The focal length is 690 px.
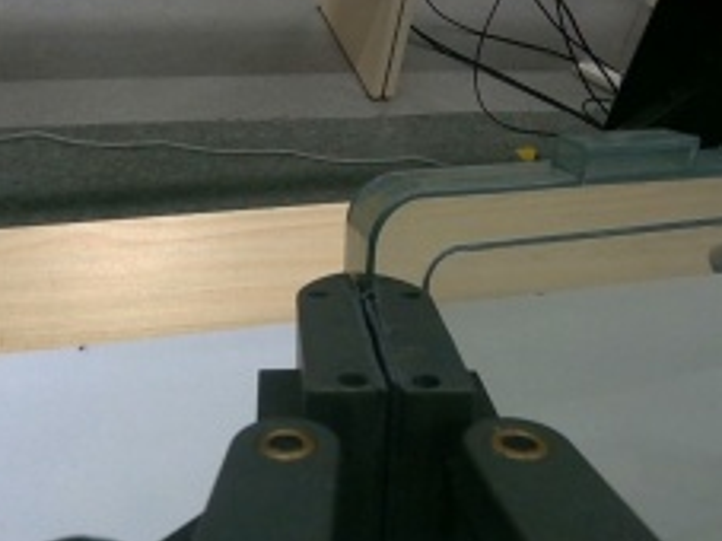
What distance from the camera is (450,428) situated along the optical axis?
0.256 ft

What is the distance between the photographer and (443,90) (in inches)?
62.78

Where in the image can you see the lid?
(707, 335)

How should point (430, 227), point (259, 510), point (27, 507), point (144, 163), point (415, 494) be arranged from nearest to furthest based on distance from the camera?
point (259, 510) → point (415, 494) → point (430, 227) → point (27, 507) → point (144, 163)

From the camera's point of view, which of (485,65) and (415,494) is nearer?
(415,494)

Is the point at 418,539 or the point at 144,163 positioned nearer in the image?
the point at 418,539

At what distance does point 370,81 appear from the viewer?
1.570 m

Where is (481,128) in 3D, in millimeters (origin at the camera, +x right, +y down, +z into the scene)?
(249, -296, 1478)

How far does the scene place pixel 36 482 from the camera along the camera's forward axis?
0.296m

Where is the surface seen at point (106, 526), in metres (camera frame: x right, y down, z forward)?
(-0.106, 0.106, 0.275)

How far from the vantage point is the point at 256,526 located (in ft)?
0.194

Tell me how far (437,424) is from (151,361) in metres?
0.275

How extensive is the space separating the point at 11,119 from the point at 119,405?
1279 mm

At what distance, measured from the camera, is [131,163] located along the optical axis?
1449mm

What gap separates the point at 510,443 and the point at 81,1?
1.592 metres

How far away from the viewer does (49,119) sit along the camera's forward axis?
1.418 meters

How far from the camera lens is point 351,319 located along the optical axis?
3.84 inches

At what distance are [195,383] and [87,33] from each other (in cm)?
135.5
